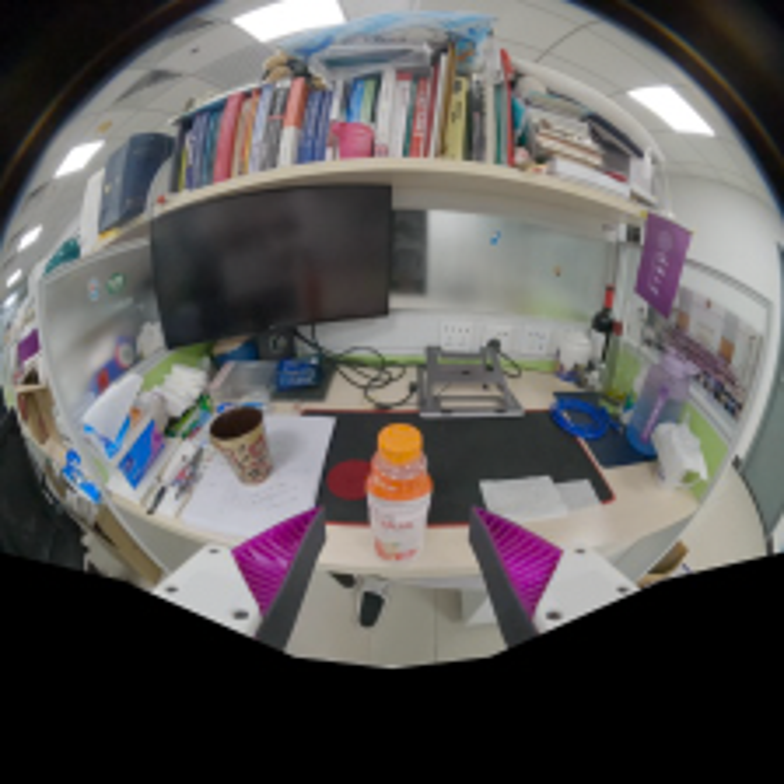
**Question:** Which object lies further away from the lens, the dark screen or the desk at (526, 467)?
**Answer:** dark screen

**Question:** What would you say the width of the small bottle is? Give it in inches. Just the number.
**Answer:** 2.4

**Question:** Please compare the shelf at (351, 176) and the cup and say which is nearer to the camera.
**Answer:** cup

